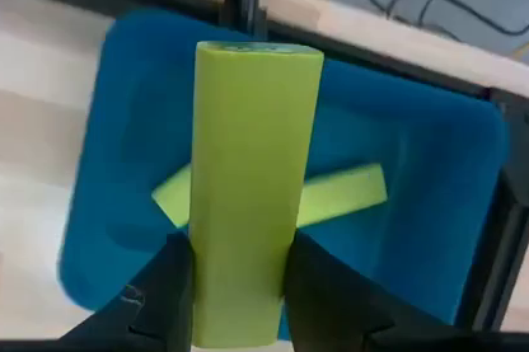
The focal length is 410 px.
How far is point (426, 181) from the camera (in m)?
0.228
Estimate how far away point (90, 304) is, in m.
0.177
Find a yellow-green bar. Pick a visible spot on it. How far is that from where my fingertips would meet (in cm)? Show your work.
Where the fingertips would meet: at (245, 256), depth ≈ 10.9 cm
Yellow-green bar: at (256, 78), depth ≈ 7.8 cm
Ahead = object depth − fingertip depth = 7.8 − 10.9 = -3.1 cm
Right of the fingertips ≈ -0.1 cm
Down from the fingertips ≈ -3.9 cm
Straight-line distance = √(ahead² + right² + down²) = √((-3.1)² + (-0.1)² + (-3.9)²) = 5.0 cm
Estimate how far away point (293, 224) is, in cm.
9.2
